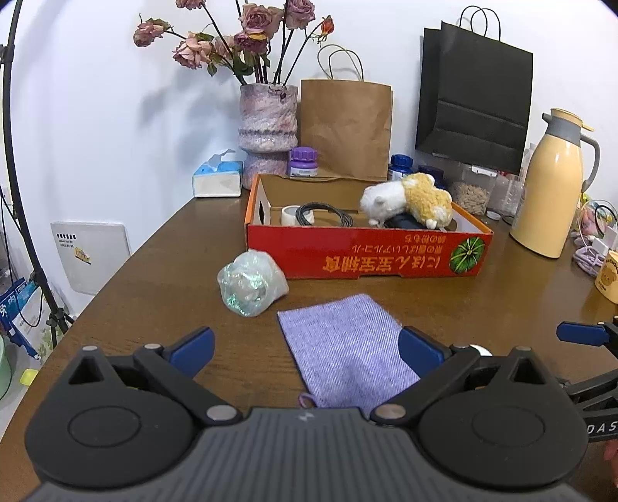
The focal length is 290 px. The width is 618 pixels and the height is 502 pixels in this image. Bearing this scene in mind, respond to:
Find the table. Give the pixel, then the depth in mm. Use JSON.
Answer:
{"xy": [162, 270], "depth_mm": 341}

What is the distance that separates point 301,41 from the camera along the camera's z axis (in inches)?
21.43

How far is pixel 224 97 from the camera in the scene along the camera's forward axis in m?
0.627

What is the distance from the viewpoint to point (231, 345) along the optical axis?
24.7 centimetres

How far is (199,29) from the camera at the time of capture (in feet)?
1.725

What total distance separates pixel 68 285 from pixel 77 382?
53.62 inches

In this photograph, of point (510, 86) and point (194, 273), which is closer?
point (194, 273)

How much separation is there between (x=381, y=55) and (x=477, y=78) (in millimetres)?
236

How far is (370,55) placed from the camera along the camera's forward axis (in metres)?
0.556

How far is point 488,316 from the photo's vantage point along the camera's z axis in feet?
0.980

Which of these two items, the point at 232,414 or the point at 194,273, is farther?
the point at 194,273

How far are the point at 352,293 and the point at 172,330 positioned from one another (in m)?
0.199

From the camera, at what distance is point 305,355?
22.9 centimetres

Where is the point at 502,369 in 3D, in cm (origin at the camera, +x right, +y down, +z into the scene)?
(6.0, 3.5, 6.9)

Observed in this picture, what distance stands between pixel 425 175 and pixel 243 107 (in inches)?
15.41

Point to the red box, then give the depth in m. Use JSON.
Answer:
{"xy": [367, 255], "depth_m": 0.333}

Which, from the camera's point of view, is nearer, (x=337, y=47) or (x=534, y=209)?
(x=534, y=209)

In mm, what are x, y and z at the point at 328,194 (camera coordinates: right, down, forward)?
(40, -118, 528)

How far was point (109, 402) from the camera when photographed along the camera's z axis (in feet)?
0.172
